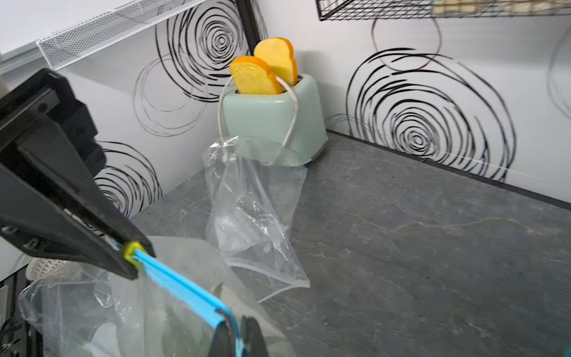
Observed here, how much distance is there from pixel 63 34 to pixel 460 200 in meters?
0.75

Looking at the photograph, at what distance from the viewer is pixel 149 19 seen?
608mm

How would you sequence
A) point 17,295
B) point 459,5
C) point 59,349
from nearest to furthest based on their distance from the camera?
point 459,5 < point 59,349 < point 17,295

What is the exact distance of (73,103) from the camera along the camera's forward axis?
16.4cm

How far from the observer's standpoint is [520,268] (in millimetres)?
441

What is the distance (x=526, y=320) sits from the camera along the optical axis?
0.40 m

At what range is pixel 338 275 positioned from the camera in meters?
0.48

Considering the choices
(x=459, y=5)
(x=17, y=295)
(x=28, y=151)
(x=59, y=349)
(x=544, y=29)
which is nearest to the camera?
(x=28, y=151)

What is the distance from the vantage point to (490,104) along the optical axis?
1.735 feet

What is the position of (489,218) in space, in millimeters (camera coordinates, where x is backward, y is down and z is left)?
(-506, 51, -287)

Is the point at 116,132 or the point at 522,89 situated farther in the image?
the point at 116,132

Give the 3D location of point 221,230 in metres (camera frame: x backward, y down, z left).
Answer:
(-0.543, 0.083, 0.115)

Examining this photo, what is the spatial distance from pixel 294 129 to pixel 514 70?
13.26 inches

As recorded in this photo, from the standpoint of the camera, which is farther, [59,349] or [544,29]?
[59,349]

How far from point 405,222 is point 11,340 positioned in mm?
691

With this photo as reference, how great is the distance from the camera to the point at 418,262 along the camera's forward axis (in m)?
0.47

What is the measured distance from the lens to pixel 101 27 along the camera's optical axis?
56.8 cm

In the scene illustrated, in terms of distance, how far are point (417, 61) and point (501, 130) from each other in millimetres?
161

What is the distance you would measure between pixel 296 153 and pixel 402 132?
0.715 ft

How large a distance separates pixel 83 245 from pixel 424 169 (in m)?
0.59

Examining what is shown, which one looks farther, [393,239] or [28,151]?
[393,239]

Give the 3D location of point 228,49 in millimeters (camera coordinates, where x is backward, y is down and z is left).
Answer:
(-816, -329, 159)

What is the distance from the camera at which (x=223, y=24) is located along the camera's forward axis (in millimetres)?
784
